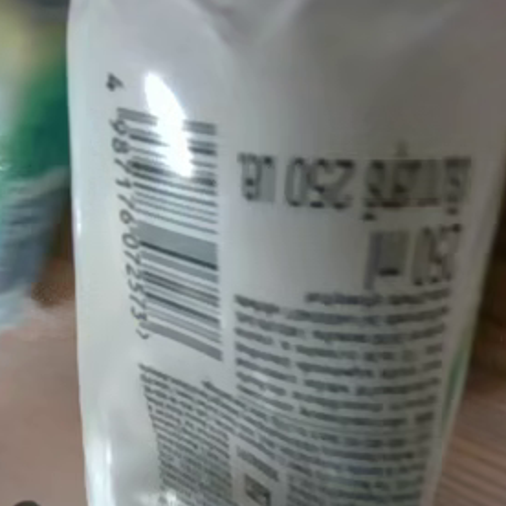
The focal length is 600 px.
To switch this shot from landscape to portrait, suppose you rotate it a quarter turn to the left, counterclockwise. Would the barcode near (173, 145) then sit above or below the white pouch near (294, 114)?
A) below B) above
A
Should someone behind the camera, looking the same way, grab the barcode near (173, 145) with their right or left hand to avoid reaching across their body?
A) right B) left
B
